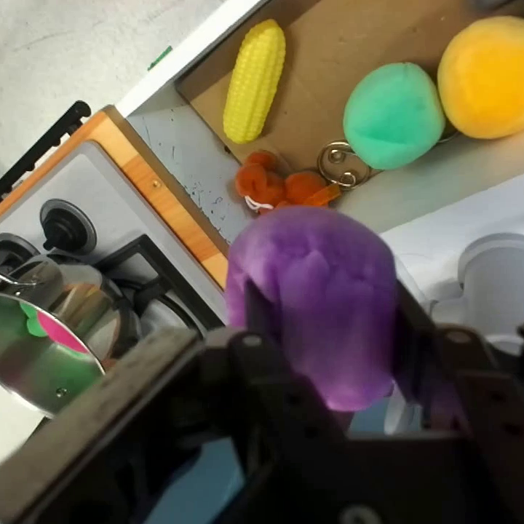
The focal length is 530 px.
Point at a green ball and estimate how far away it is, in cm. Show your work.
Pixel: (393, 116)
Edges: (367, 76), (419, 157)
Size in pixels = √((419 − 367)² + (157 − 76)²) = 96 px
Real size ≈ 6.7 cm
Distance = focal length × real size ÷ size in pixels = 530 × 6.7 ÷ 96 = 37.0 cm
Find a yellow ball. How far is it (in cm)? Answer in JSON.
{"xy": [498, 76], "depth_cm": 31.6}
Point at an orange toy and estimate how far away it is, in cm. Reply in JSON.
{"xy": [304, 188], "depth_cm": 42.8}
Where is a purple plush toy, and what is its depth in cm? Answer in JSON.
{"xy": [314, 270], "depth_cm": 15.7}
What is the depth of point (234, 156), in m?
0.462
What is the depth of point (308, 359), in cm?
15.7
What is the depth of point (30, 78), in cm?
111.8
